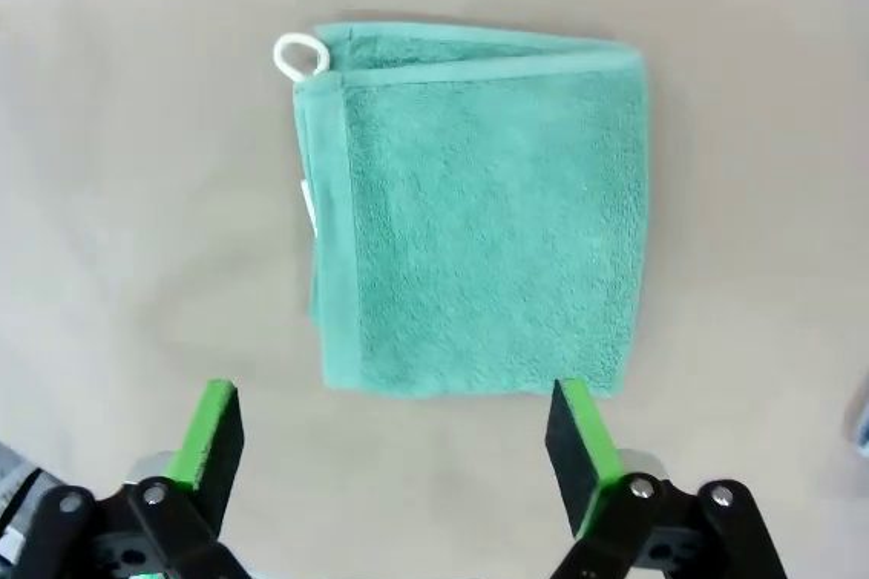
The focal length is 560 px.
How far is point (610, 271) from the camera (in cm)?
26.3
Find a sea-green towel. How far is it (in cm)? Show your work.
Location: (480, 206)
Edges: (310, 209), (647, 209)
Apparent span = 647 − 310 = 337 px
Physical span ≈ 17.4 cm
Distance = focal length × physical span ÷ apparent span = 560 × 17.4 ÷ 337 = 28.9 cm
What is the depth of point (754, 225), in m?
0.239
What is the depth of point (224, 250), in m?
0.344
